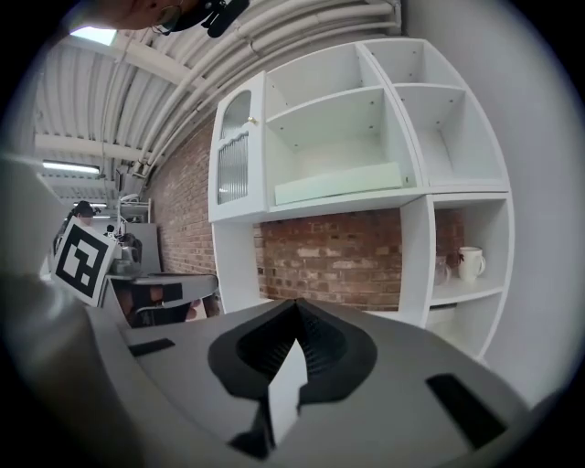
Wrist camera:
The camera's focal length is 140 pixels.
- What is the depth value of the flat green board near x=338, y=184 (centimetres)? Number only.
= 31.5
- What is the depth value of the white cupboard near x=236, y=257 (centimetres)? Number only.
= 62.7
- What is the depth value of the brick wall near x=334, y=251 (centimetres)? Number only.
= 64.1
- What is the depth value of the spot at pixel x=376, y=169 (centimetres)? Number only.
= 27.4
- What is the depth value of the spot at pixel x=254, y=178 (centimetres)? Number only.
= 40.1
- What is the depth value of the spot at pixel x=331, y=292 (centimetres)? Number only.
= 65.7
